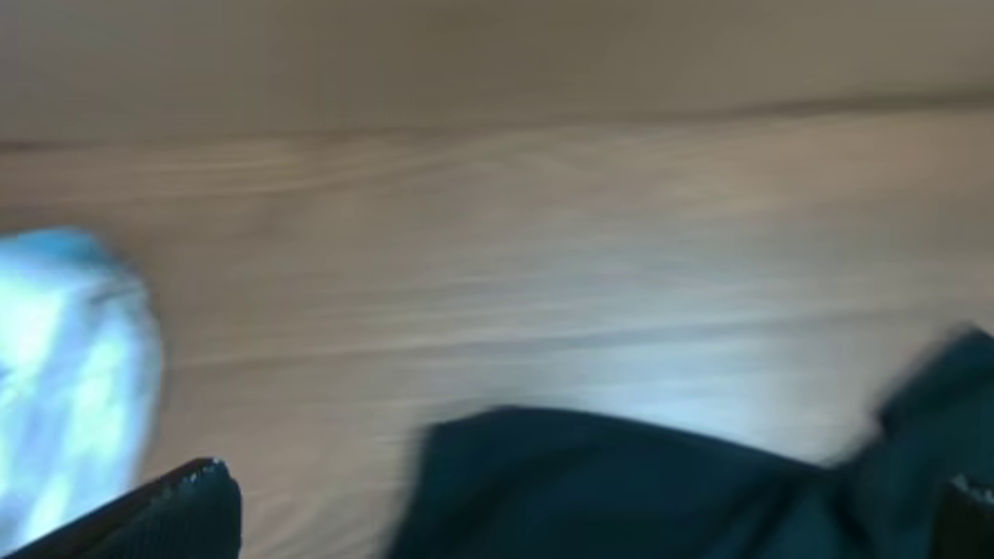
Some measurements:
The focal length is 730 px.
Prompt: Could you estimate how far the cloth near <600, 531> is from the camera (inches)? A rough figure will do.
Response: About 17 inches.

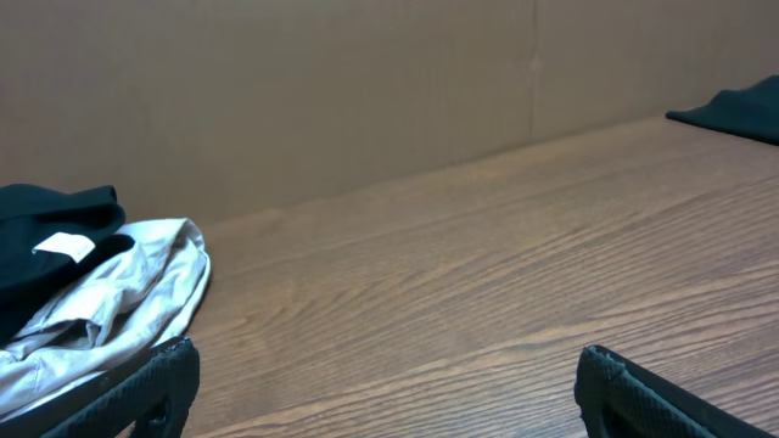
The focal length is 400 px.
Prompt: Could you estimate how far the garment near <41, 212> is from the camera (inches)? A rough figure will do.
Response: About 15 inches.

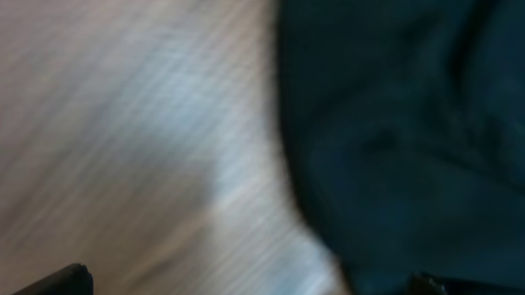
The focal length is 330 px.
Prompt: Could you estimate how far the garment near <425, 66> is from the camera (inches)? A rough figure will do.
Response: About 9 inches.

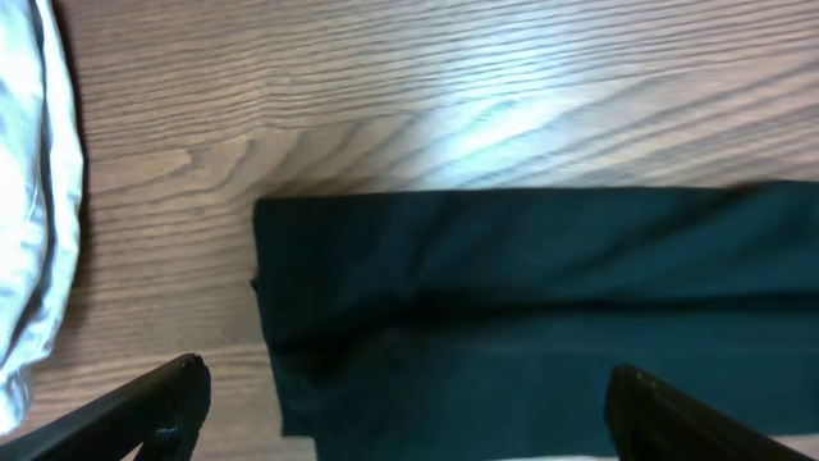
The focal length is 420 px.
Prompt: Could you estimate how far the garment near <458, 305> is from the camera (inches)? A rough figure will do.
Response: About 9 inches.

